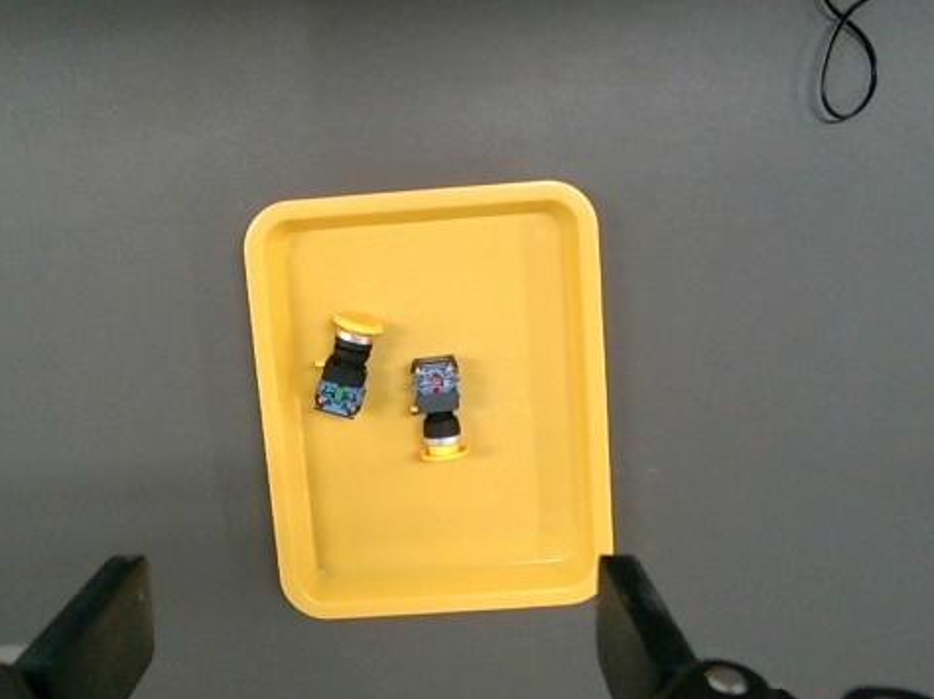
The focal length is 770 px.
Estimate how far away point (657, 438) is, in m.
0.612
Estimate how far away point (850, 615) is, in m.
0.624
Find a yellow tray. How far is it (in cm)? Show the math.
Location: (475, 272)
Opposite edges: (418, 192), (446, 610)
Apparent span = √((446 − 418)² + (610 − 192)²) = 419 px
Real span ≈ 33.4 cm
Distance from the camera = focal length × real span ÷ apparent span = 770 × 33.4 ÷ 419 = 61.4 cm
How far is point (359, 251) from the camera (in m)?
0.600
